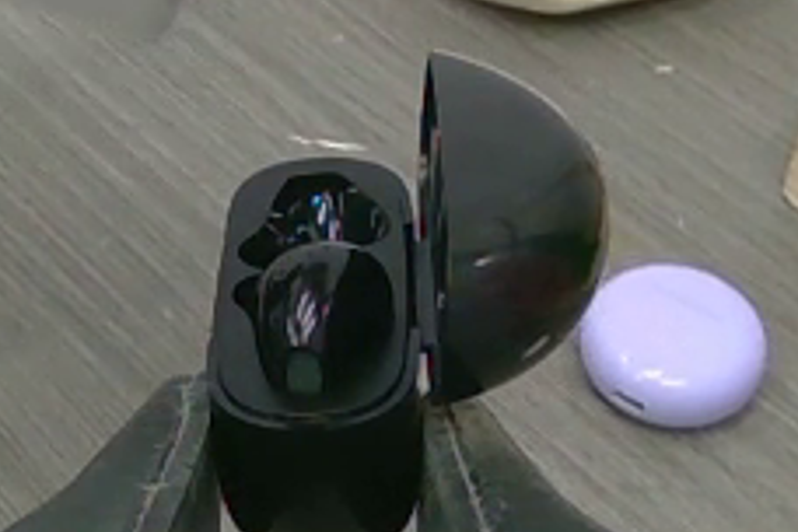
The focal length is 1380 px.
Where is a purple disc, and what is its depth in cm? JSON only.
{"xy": [673, 337], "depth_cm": 35.8}
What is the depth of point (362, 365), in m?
0.13
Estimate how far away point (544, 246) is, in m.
0.13
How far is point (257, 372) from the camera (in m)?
0.13
